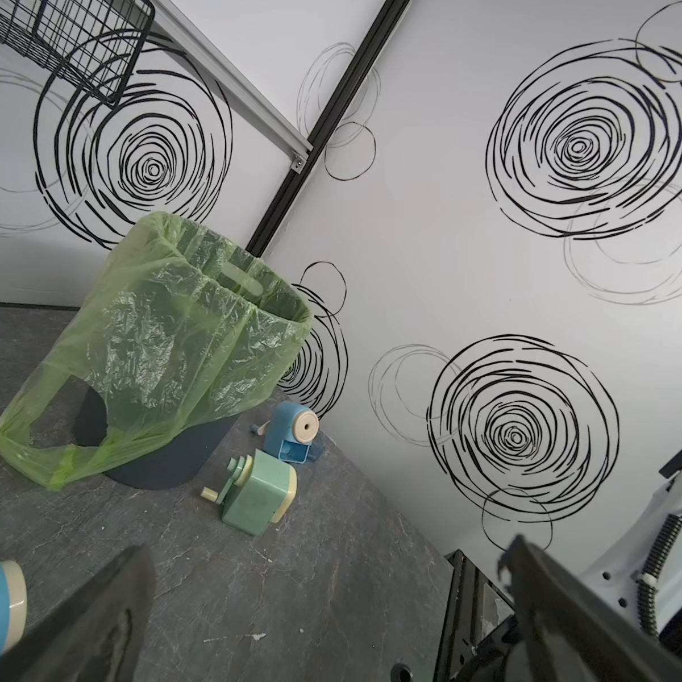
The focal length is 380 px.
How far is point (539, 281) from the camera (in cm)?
68.2
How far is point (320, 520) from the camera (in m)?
0.573
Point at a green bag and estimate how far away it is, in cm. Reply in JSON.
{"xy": [189, 328], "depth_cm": 32.8}
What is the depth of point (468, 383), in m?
0.734
